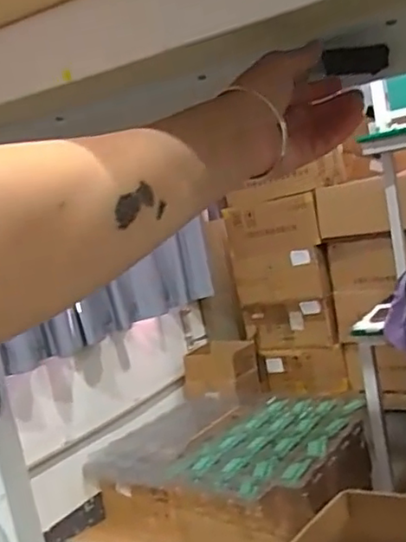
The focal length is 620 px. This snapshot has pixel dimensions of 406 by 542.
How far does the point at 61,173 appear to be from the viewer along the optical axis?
0.29m

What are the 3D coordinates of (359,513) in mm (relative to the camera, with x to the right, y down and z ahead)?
(369, 571, 1404)

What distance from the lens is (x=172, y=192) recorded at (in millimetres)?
328

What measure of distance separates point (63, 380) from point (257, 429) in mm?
950

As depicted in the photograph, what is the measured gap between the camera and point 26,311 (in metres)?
0.28

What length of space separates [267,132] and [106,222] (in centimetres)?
13.6

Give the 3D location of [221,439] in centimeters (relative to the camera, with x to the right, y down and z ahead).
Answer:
(6.5, 56.5, 206.3)

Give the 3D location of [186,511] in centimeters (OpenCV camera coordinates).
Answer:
(-5.0, 80.1, 205.5)

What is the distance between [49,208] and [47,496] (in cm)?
241.7

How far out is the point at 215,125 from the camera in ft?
1.23

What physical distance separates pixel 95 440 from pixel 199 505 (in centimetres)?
88.9

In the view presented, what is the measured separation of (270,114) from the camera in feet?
1.26

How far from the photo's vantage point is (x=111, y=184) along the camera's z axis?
11.84 inches

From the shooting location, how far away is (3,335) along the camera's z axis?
0.920ft

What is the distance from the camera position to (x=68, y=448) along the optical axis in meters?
2.63

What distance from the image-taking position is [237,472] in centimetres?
179.6
